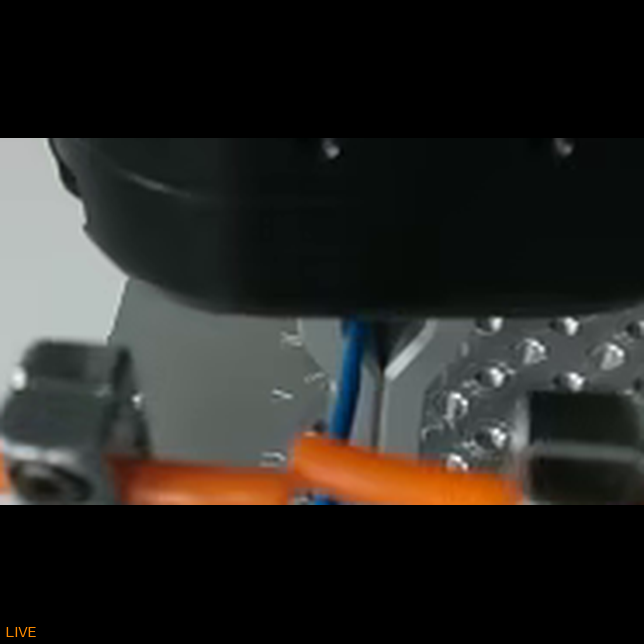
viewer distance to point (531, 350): 278 mm
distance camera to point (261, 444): 258 mm
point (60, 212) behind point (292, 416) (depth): 75 mm
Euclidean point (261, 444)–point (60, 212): 125 mm
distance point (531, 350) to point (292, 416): 66 mm
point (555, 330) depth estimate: 284 mm
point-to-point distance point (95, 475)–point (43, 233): 294 mm
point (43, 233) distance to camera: 332 mm
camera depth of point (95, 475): 50 mm
